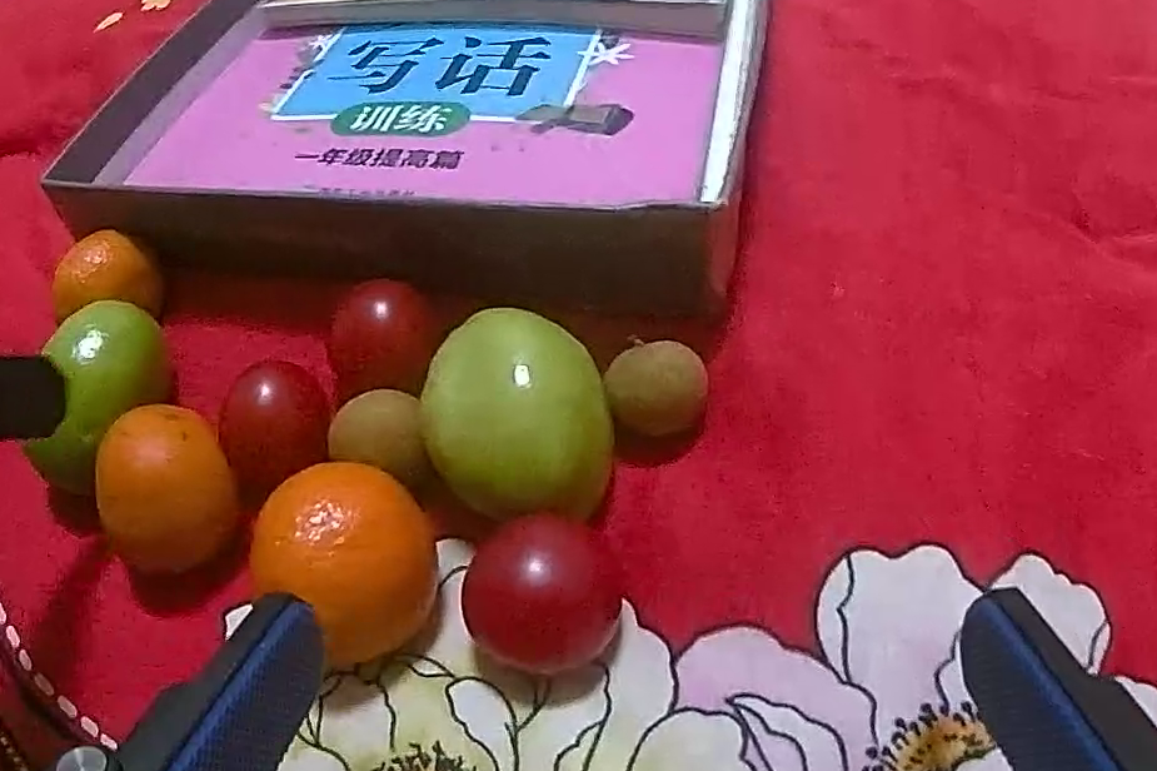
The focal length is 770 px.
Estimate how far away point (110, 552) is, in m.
0.160
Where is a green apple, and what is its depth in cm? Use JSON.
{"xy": [513, 407], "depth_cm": 15.4}
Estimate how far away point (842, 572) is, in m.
0.147
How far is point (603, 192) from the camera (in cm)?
21.8
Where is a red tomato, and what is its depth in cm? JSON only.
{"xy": [540, 593], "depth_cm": 13.8}
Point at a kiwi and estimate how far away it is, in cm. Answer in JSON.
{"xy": [658, 384], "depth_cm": 17.1}
